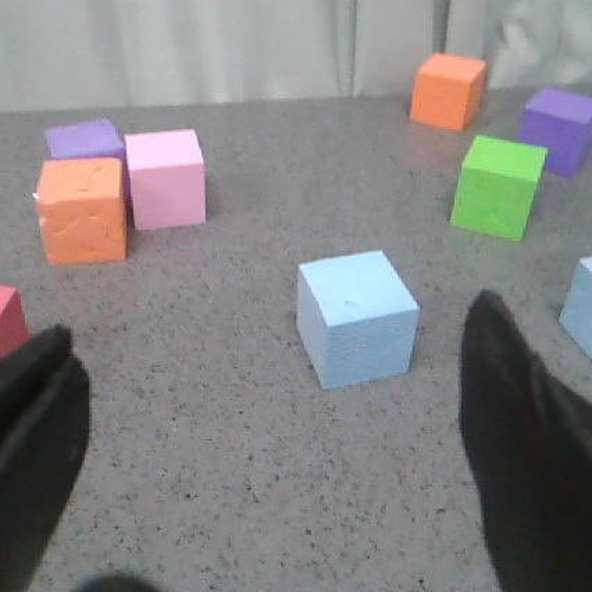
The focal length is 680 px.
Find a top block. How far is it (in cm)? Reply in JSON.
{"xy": [448, 91], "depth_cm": 72.0}
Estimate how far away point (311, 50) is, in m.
0.774
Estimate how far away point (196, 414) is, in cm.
42.0
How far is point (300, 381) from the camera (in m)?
0.444
